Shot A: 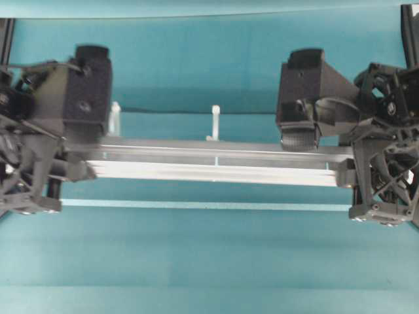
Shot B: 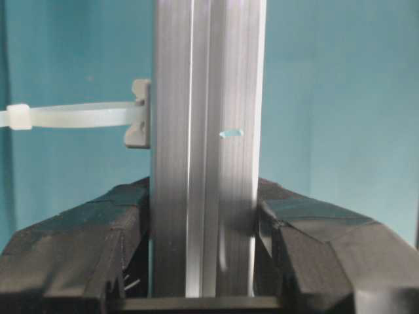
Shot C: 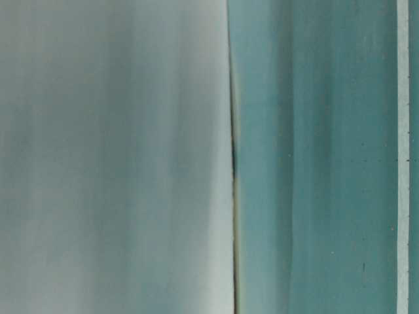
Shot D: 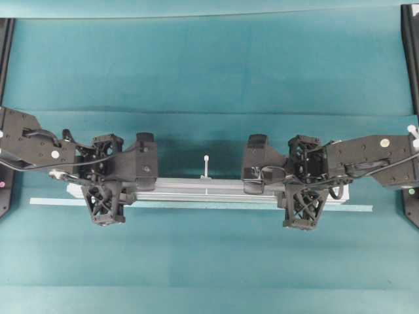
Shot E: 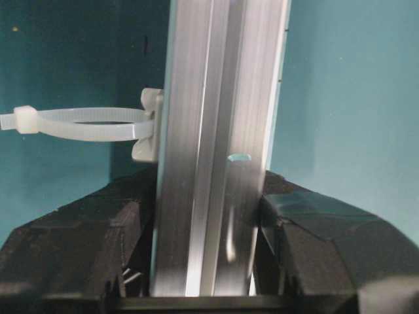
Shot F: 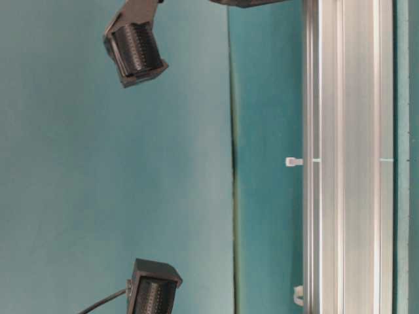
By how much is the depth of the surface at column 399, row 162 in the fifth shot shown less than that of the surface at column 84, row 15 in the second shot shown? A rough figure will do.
28 centimetres.
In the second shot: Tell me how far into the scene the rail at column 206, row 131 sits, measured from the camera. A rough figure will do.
Around 11 centimetres.
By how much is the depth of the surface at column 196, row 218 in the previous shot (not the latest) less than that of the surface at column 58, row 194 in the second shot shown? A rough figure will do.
36 centimetres.
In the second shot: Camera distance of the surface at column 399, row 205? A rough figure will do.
Around 50 centimetres.
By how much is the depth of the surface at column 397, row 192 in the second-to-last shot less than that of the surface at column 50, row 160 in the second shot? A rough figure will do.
30 centimetres.
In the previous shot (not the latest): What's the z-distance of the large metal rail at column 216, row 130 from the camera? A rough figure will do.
Around 11 centimetres.
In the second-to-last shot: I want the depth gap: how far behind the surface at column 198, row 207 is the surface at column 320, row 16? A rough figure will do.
Around 4 centimetres.
